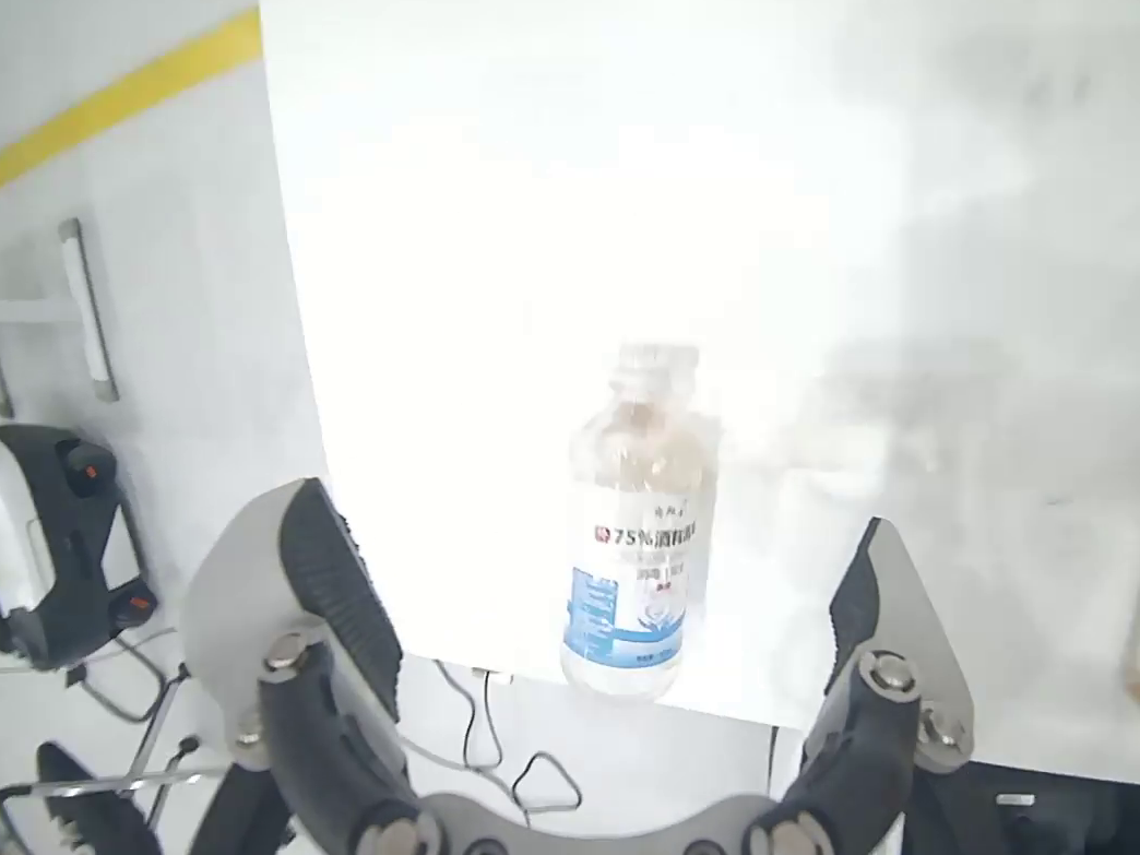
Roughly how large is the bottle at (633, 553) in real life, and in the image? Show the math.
Physical size ~ 18.1 cm
Edge pixels: (626, 696), (644, 344)
Apparent size = sqrt((644 - 626)**2 + (696 - 344)**2) = 352 px
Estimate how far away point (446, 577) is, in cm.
36.1
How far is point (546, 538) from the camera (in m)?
0.322
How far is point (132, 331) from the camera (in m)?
1.284
